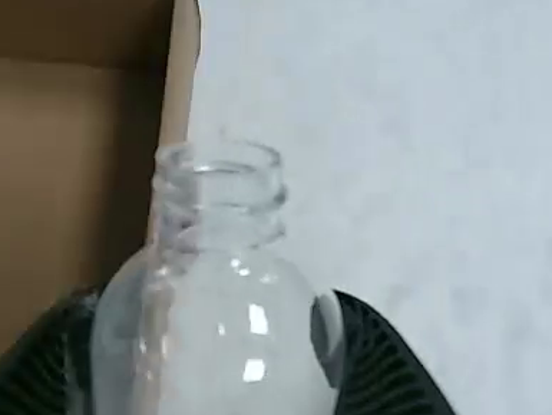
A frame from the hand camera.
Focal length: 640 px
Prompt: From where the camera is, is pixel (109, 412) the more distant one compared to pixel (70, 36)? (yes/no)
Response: no

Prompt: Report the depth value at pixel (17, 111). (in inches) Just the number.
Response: 10.6

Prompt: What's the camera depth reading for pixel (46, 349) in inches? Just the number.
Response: 4.2

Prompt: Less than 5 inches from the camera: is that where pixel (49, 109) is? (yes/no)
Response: no

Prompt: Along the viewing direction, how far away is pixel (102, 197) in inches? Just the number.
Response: 10.1

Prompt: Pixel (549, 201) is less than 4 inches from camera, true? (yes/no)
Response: no

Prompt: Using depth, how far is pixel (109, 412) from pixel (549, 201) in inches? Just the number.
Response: 8.3

